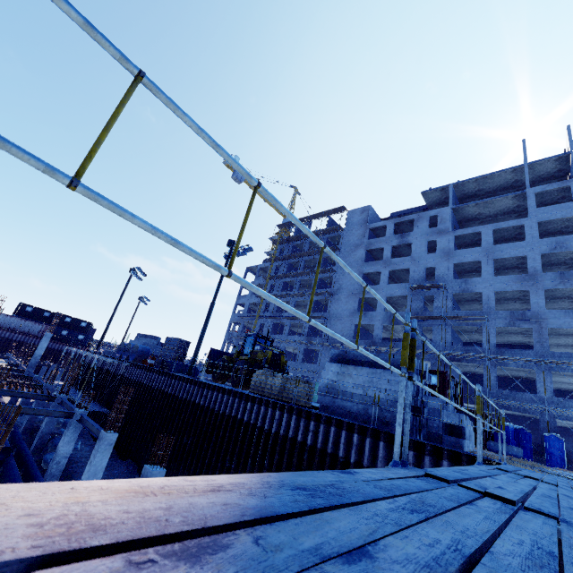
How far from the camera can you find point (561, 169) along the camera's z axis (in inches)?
1341

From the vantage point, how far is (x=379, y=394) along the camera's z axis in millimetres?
11188

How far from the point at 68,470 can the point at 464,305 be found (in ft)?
139

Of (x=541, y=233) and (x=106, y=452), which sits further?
(x=541, y=233)

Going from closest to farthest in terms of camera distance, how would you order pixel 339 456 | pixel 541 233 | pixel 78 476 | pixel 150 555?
pixel 150 555 < pixel 339 456 < pixel 78 476 < pixel 541 233

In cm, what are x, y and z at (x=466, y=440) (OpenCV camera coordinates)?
(614, 526, 975)

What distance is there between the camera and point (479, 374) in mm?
35375

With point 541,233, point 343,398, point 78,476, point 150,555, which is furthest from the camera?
point 541,233

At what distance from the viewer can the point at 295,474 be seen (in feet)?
4.46

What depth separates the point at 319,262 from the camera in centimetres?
181

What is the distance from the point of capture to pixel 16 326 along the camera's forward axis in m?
49.6

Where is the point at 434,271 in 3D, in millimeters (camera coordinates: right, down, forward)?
(20057, -2000, 38781)

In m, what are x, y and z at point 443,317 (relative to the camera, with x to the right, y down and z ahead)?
(17.50, 3.44, 31.91)

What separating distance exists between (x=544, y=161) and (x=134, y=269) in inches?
2046

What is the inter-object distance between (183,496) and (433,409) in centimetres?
1133

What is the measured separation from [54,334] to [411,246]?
64.2 metres

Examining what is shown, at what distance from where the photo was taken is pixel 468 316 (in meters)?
30.2

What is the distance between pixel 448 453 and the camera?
8.80 meters

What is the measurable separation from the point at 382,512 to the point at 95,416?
105 ft

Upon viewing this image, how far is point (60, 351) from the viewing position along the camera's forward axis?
51906mm

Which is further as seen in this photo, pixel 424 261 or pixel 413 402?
pixel 424 261

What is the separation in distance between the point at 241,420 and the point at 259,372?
281 centimetres

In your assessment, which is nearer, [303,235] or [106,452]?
[106,452]
